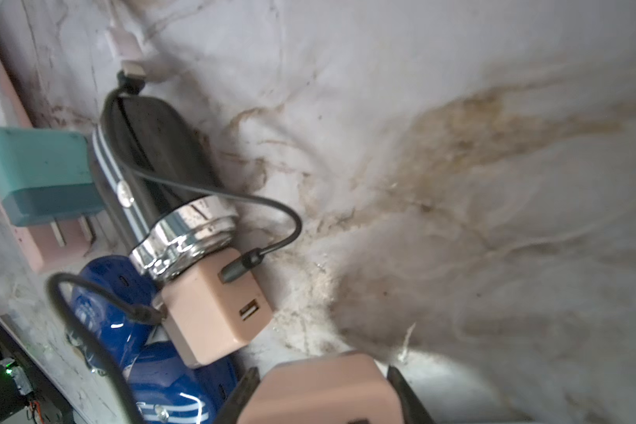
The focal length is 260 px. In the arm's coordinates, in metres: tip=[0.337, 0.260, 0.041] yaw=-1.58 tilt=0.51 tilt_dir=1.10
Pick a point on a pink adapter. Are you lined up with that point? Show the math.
Pink adapter: pixel (320, 393)
Where the gripper would land: (348, 342)
Gap right in the picture ≈ 0.011 m (measured parallel to the ground, though from here the point appears left of the landing spot)
Gap up in the picture ≈ 0.022 m (measured parallel to the ground, though from here the point appears below the landing spot)
Picture right, in the arm's axes = (cos(yaw), sin(yaw)) = (cos(-1.58), sin(-1.58)) = (-0.009, -1.000)
Picture up, in the arm's axes = (-sin(yaw), cos(yaw)) = (1.000, -0.009)
Move = gap right * picture right + gap up * picture up = 0.011 * (-0.009, -1.000) + 0.022 * (1.000, -0.009) = (0.022, -0.011) m
Target = tip + move = (0.337, 0.260) + (0.022, -0.011) = (0.359, 0.249) m
Distance to move = sqrt(0.022^2 + (-0.011)^2) = 0.025 m
Lined up (within 0.02 m)? 0.025 >= 0.02, so no
